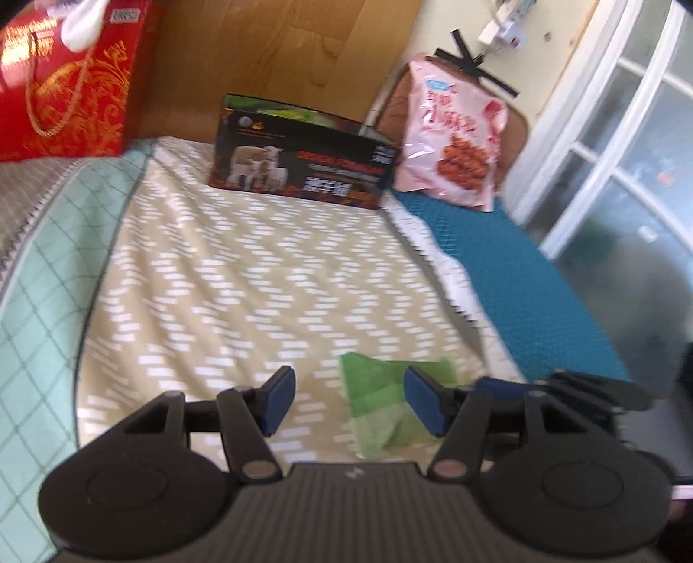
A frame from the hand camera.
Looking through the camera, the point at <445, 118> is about 0.436m away.
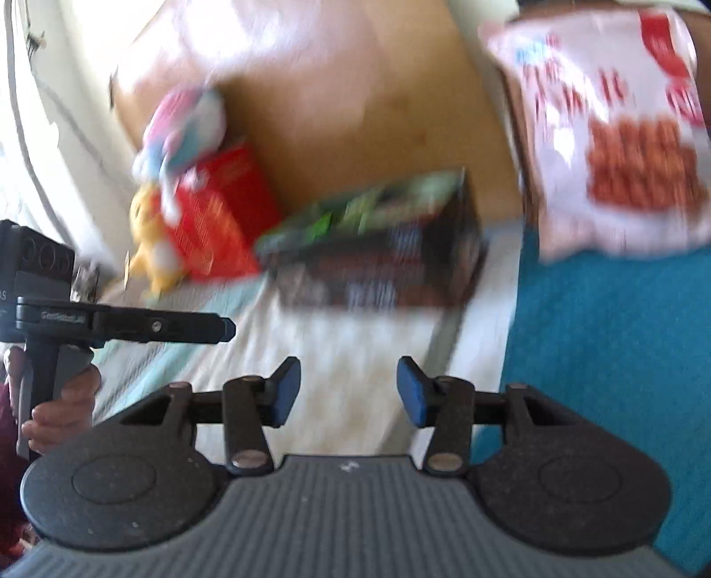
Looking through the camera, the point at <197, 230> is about 0.509m away.
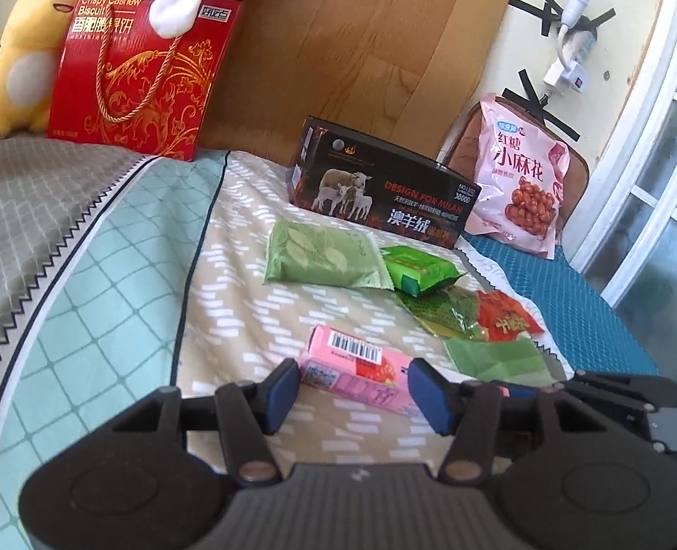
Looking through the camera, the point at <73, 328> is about 0.131m away.
